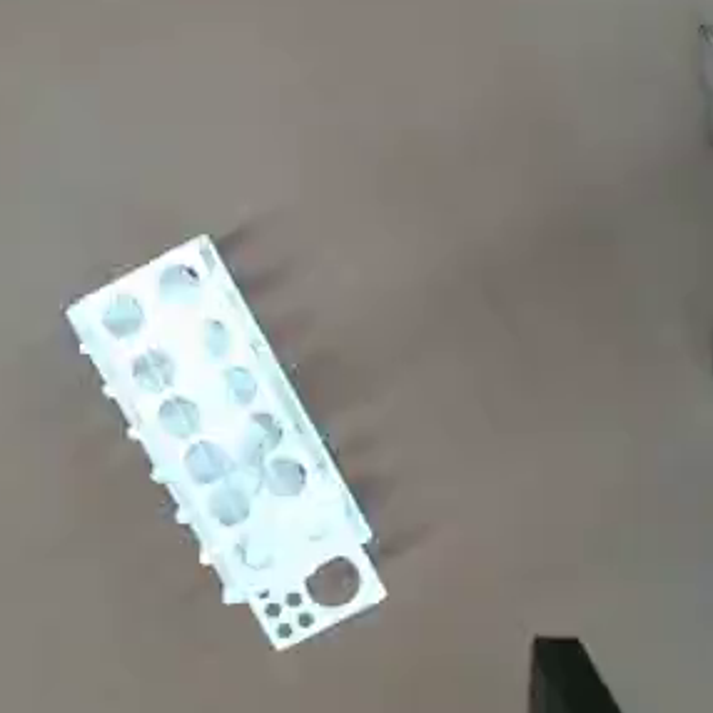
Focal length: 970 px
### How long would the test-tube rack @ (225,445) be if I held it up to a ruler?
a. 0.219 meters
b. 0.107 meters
a

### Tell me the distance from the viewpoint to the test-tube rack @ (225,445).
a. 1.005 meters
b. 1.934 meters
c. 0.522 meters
c

